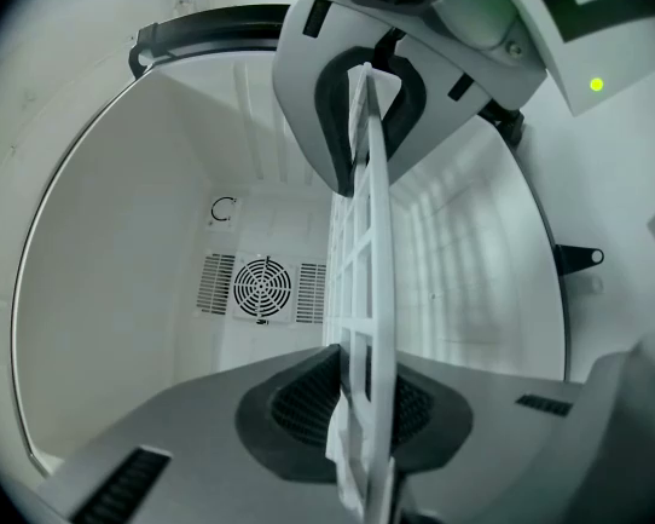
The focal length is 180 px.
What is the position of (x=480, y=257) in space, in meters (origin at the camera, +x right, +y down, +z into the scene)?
(0.194, -0.005, 0.188)

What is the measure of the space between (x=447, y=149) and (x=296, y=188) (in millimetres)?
254

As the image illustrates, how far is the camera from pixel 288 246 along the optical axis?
0.938 feet

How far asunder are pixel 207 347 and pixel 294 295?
0.153 m

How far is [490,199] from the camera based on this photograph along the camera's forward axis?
0.168 m

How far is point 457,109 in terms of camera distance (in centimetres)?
5.1

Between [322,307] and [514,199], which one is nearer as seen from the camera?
[514,199]

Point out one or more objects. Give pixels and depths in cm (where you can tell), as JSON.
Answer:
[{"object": "shelf", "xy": [363, 306]}, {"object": "fan grille", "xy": [261, 286], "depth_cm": 26.5}]

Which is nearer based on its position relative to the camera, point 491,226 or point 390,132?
point 390,132

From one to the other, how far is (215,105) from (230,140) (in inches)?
2.23

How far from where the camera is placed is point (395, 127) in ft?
0.238

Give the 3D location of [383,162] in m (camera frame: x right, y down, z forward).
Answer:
(0.030, -0.054, 0.087)

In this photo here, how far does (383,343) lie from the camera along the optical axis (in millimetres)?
70

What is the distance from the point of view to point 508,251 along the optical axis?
0.149 metres

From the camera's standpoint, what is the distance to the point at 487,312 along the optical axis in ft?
0.556

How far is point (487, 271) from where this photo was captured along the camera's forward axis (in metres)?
0.176

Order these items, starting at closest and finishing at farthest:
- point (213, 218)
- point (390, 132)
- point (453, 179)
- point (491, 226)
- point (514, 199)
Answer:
point (390, 132), point (514, 199), point (491, 226), point (453, 179), point (213, 218)

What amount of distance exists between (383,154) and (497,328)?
225 mm
